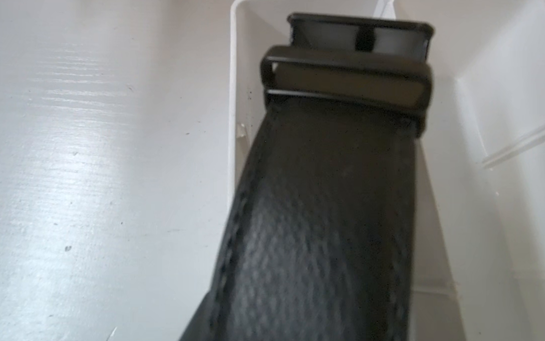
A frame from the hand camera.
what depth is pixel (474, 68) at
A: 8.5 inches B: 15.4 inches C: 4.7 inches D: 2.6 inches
A
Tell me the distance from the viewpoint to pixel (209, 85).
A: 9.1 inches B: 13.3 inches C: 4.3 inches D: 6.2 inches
A
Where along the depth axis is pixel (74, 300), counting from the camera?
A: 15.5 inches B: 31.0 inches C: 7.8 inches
C
